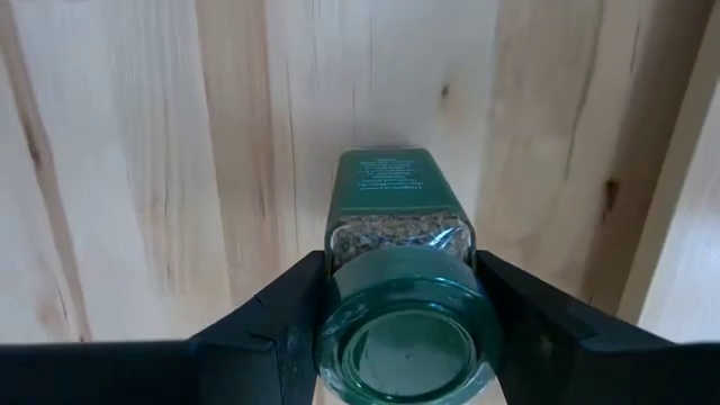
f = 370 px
range to the surface at (591, 86): 170 mm
measured depth of the surface at (449, 192): 114 mm
the surface at (282, 132) distance from the surface at (449, 192): 93 mm
the surface at (282, 132) camera depth: 173 mm
distance from camera to the surface at (423, 63): 165 mm
the surface at (498, 181) range from camera: 183 mm
